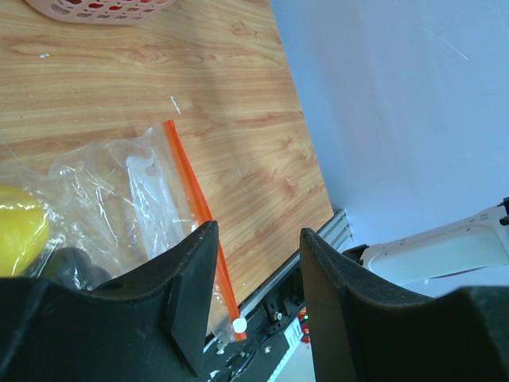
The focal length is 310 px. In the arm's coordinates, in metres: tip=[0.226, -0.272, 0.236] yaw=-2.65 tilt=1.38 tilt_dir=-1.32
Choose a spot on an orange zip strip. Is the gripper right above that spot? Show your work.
Orange zip strip: at (199, 206)
Where the gripper would land: (91, 264)
Gap right in the picture ≈ 0.074 m
Gap up in the picture ≈ 0.065 m
Picture right, in the arm's axes = (cos(yaw), sin(yaw)) = (cos(-2.65), sin(-2.65)) = (-0.882, -0.472)
Picture up, in the arm's axes = (-sin(yaw), cos(yaw)) = (0.472, -0.882)
Move = gap right · picture right + gap up · picture up = 0.074 · (-0.882, -0.472) + 0.065 · (0.472, -0.882) = (-0.035, -0.092) m
Goal = tip + move = (0.226, -0.272) + (-0.035, -0.092) = (0.191, -0.364) m
Length of the move = √((-0.035)² + (-0.092)²) = 0.098 m
Lined up (within 0.02 m)? 0.098 ≥ 0.02, so no
